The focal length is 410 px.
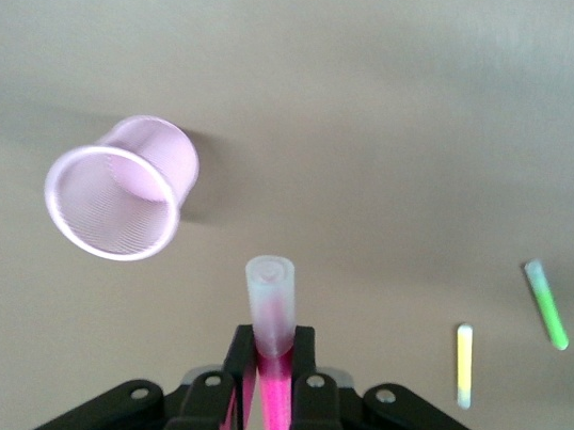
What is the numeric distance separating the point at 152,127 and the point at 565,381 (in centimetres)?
57.4

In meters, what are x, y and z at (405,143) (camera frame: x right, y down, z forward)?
(0.109, -0.065, 0.373)

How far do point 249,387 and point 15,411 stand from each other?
551 mm

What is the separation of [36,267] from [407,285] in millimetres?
393

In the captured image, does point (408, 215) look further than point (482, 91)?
Yes

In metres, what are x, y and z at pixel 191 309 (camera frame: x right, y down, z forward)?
(-0.106, 0.105, 0.463)

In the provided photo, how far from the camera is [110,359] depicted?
19.57 inches

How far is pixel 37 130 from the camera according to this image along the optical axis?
37.1 cm

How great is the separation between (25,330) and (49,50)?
317 millimetres

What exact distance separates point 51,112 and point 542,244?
0.491 m

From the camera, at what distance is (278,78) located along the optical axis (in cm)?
34.8

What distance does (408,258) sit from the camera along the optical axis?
0.431 meters

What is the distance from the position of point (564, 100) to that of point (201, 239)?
36.1cm

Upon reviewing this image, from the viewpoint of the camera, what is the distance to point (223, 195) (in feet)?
1.309

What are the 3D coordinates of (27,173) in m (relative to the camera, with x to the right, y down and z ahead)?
(-0.242, -0.039, 0.390)

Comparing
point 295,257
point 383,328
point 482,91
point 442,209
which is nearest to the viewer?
point 482,91

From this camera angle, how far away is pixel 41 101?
36.0 centimetres

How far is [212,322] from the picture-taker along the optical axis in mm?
471

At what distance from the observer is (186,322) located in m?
0.471

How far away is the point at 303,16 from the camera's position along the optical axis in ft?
1.070

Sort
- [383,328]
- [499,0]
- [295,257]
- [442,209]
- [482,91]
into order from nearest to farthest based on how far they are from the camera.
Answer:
1. [499,0]
2. [482,91]
3. [442,209]
4. [295,257]
5. [383,328]

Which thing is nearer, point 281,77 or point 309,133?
point 281,77

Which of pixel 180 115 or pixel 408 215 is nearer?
pixel 180 115
